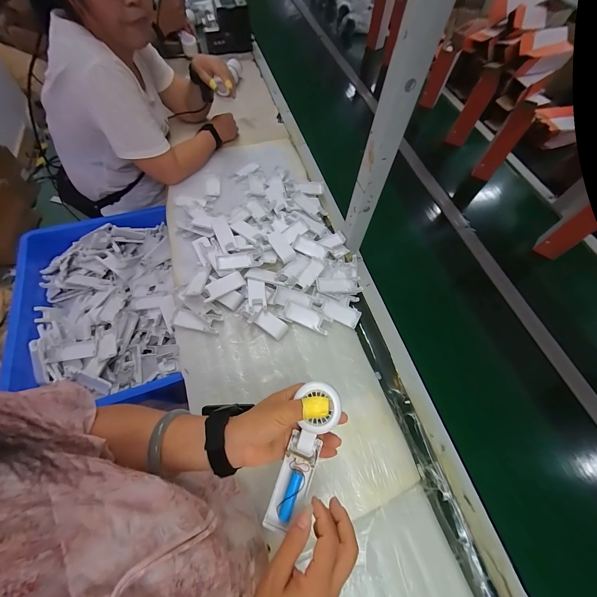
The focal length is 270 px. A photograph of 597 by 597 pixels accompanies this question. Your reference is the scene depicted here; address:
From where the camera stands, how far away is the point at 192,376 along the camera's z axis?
0.526m

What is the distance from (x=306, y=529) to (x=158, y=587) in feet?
0.481

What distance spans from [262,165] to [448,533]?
3.019ft

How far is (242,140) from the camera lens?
0.913 meters

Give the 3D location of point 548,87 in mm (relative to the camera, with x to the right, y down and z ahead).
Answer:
(922, -777, 1014)

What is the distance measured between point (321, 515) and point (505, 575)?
1.233ft

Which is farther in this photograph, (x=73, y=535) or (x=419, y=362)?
(x=419, y=362)

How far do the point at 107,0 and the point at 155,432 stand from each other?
808mm

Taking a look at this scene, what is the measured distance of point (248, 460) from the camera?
0.308 metres

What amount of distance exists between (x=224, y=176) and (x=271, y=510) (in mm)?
782

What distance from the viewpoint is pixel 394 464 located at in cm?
47.3

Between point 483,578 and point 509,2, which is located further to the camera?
point 509,2

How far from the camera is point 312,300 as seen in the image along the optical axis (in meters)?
0.608

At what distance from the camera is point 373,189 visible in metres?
0.539

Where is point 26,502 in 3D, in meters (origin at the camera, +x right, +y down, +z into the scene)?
(-0.163, 0.122, 0.164)

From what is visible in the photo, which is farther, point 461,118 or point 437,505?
point 461,118

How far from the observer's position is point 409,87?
0.390 meters

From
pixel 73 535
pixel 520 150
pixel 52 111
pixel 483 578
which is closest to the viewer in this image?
pixel 73 535

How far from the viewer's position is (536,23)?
1062 millimetres

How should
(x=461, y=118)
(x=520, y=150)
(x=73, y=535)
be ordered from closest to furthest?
1. (x=73, y=535)
2. (x=461, y=118)
3. (x=520, y=150)

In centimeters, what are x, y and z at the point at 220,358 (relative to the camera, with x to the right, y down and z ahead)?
(-15.6, 11.9, 54.7)

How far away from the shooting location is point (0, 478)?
0.165 meters

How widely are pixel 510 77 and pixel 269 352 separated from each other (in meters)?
1.278
